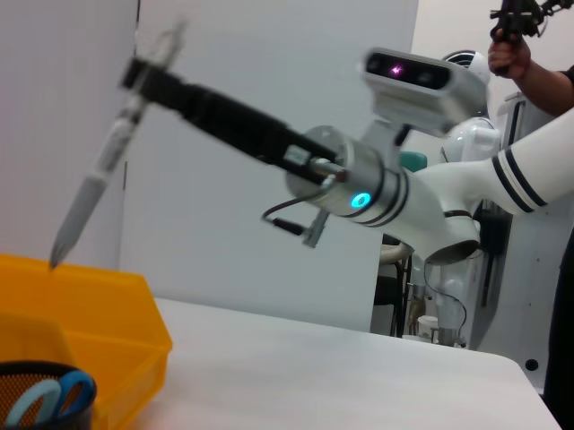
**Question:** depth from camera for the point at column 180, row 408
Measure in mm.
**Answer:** About 510 mm

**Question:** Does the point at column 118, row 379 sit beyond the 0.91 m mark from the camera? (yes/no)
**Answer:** No

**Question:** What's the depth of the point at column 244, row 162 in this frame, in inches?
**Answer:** About 31.9 in

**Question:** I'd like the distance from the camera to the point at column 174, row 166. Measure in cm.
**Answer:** About 83.0 cm

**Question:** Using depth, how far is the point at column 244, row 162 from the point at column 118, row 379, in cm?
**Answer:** About 40.1 cm

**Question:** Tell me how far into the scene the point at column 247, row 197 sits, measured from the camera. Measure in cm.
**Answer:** About 81.8 cm

